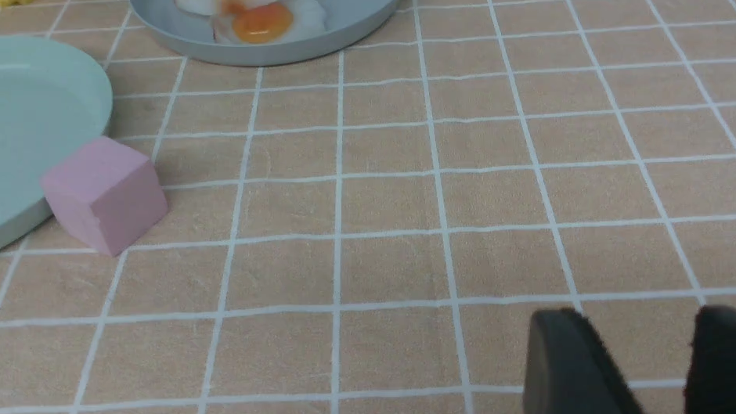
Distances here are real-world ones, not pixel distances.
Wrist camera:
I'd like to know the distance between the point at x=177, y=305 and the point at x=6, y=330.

Approximately 0.070 m

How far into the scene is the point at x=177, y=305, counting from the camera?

Approximately 0.297 m

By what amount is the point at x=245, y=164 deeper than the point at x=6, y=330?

Approximately 0.067 m

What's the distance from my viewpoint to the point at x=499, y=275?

Approximately 0.298 m

